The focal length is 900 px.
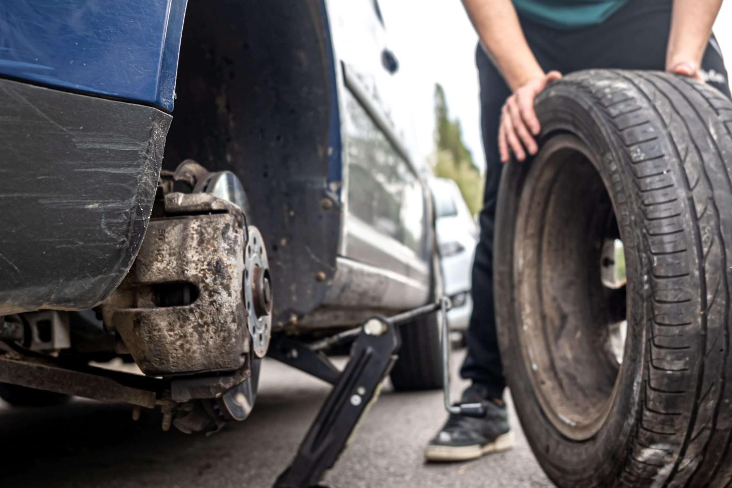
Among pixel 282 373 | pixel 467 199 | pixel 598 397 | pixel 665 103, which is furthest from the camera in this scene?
pixel 467 199

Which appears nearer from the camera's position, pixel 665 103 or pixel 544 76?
pixel 665 103

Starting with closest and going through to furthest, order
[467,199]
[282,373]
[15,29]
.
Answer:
[15,29]
[282,373]
[467,199]

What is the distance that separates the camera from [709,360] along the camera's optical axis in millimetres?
1487

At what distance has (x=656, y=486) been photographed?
5.22 ft

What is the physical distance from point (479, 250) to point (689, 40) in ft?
2.61

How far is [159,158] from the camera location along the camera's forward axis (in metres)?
1.10

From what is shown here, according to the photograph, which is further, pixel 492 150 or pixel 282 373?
pixel 282 373

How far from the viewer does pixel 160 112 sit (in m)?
1.08

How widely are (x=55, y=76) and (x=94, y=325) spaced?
0.71 metres

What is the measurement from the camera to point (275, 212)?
1.84m

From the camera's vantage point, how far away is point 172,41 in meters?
1.10

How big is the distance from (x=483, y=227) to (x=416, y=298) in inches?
28.2

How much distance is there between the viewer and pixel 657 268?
1522 mm

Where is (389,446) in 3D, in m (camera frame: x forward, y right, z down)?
(2.68, 0.07, 0.60)

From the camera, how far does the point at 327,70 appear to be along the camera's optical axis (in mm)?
1770

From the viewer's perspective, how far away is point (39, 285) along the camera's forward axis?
1006 millimetres

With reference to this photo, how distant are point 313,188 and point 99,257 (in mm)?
797

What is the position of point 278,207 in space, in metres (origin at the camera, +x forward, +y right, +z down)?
(1.84, -0.18, -0.07)

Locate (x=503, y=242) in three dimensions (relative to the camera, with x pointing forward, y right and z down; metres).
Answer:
(2.15, 0.33, 0.00)

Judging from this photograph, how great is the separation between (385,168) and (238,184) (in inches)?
39.5

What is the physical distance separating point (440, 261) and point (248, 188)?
6.60 ft

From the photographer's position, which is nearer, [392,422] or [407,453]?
[407,453]
